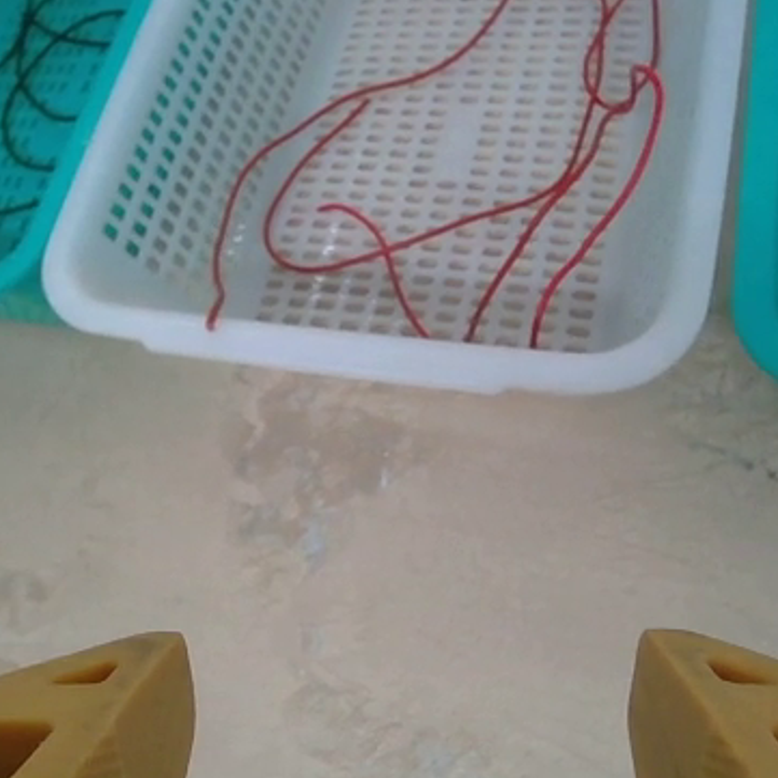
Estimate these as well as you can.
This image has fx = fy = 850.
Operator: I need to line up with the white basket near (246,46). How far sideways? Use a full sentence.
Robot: In the left-right direction, the white basket near (246,46) is displaced from the claw by 3.6 in left.
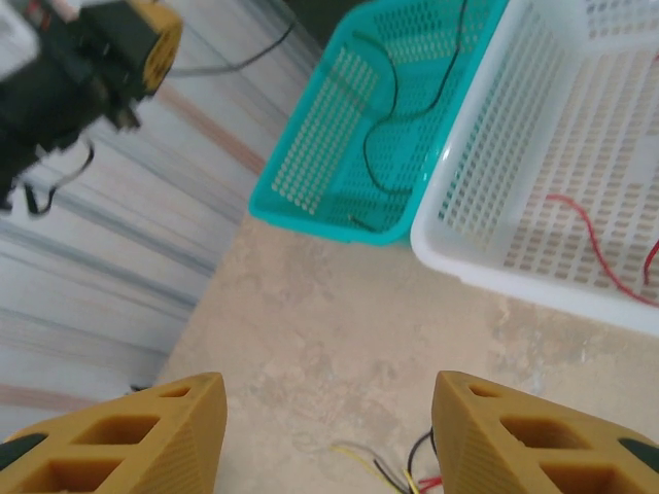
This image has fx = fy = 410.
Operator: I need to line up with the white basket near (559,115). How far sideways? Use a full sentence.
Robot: In the left-right direction, the white basket near (559,115) is displaced from the claw by 9.5 in right.
